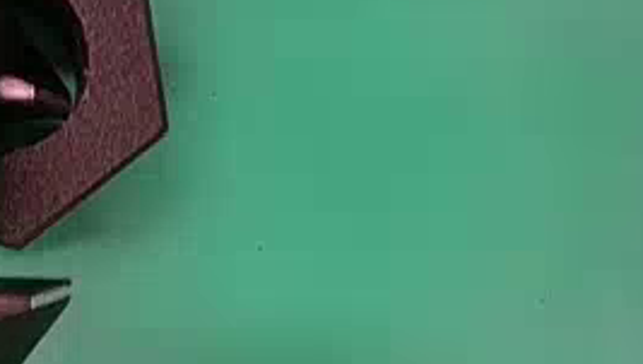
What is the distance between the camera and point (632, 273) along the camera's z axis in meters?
0.345

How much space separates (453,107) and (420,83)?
0.024 m

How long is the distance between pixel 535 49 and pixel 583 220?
0.107 meters

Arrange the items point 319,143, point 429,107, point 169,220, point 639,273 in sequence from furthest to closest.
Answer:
1. point 639,273
2. point 429,107
3. point 319,143
4. point 169,220

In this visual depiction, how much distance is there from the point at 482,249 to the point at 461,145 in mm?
59

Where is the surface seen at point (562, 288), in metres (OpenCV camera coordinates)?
(0.143, 0.064, 0.318)

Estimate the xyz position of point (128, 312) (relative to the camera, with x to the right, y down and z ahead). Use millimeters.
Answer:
(-87, 59, 228)

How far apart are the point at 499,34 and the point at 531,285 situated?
0.471ft

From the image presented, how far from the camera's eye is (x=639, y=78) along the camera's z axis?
33.7 cm

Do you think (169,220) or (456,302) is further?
(456,302)

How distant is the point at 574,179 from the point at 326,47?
0.561 feet

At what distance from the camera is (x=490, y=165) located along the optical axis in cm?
29.6

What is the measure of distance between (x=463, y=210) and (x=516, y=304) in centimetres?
6.6

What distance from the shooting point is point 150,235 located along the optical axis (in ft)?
0.756

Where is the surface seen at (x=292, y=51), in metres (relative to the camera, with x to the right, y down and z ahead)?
(-0.014, -0.063, 0.255)

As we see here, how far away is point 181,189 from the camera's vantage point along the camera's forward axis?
236 millimetres

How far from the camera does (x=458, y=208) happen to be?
0.290 metres

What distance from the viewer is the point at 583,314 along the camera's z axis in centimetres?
32.7

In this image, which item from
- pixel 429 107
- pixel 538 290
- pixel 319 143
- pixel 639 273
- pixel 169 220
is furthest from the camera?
pixel 639 273

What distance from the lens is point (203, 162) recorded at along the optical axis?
0.785ft

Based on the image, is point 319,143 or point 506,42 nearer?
point 319,143

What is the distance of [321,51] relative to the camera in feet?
0.853

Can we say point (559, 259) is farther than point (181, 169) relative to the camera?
Yes
